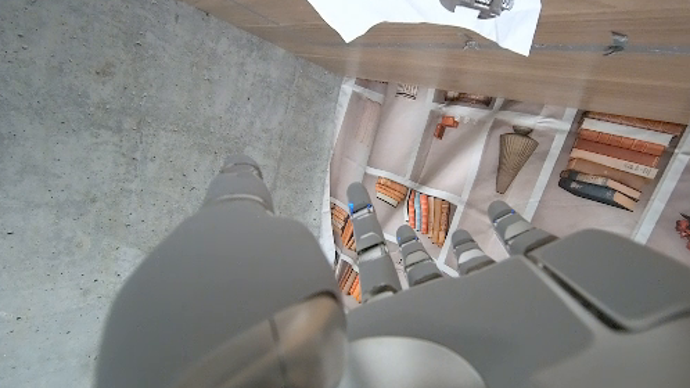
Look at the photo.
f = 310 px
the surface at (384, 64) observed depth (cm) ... 68.9
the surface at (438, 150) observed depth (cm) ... 77.3
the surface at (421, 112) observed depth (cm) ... 81.5
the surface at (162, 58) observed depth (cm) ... 75.6
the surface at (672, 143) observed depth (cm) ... 43.0
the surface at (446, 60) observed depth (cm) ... 51.1
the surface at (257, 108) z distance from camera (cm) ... 92.1
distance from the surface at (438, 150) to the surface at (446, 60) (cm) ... 29.1
